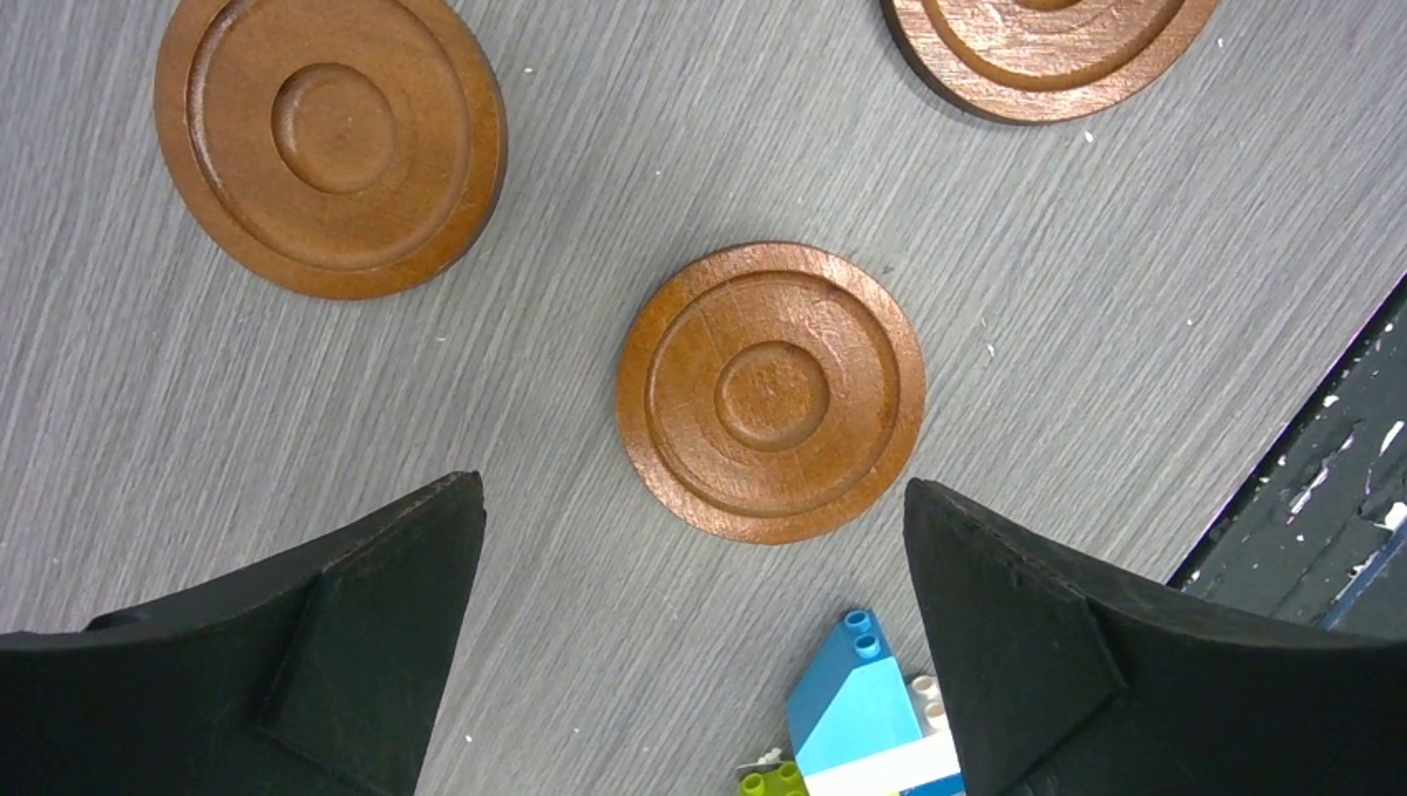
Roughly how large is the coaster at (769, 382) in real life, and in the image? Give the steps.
True size ≈ 10.8 cm
Edge pixels: (618, 393), (923, 393)
Size in the image = 923 − 618 = 305 px
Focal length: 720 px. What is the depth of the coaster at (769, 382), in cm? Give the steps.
Depth = focal length × true size ÷ size in the image = 720 × 10.8 ÷ 305 = 25.5 cm
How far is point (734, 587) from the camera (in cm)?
28.3
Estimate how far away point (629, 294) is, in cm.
25.4
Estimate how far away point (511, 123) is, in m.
0.239
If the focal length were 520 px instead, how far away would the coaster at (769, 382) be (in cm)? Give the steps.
Depth = focal length × true size ÷ size in the image = 520 × 10.8 ÷ 305 = 18.4 cm
